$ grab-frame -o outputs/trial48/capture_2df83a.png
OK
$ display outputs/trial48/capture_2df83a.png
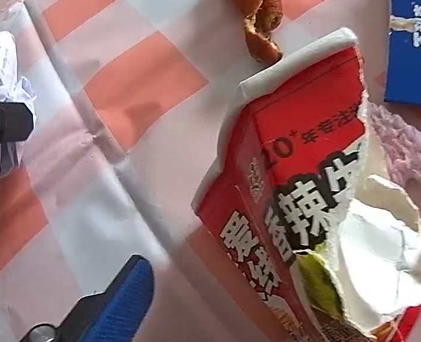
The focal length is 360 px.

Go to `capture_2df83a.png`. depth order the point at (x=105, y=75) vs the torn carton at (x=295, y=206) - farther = point at (x=105, y=75)
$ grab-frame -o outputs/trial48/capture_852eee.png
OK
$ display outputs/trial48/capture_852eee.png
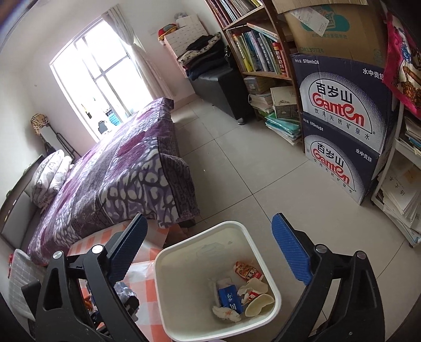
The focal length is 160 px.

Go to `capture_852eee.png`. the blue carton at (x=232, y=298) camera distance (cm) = 36.1
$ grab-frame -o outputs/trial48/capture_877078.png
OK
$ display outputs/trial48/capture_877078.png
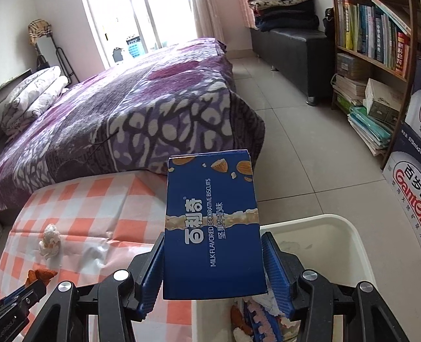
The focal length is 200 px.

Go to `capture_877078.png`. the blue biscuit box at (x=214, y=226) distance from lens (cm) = 10.4
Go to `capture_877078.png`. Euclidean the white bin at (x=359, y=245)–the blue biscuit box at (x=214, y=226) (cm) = 21.8
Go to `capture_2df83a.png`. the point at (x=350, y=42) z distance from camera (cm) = 8.8
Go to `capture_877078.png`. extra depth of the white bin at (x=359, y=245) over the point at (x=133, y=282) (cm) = 12.4
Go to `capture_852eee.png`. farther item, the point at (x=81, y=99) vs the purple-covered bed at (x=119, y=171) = point at (x=81, y=99)
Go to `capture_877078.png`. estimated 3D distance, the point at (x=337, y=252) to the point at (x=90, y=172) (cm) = 55.3
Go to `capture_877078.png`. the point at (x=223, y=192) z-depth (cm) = 11.5
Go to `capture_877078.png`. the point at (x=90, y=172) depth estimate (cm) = 45.0
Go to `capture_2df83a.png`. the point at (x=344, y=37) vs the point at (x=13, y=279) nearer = point at (x=344, y=37)
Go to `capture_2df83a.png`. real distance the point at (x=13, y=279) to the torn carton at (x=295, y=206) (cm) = 15.9
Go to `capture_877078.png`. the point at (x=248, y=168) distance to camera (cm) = 12.5
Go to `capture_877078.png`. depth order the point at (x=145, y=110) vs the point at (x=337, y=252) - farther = point at (x=145, y=110)
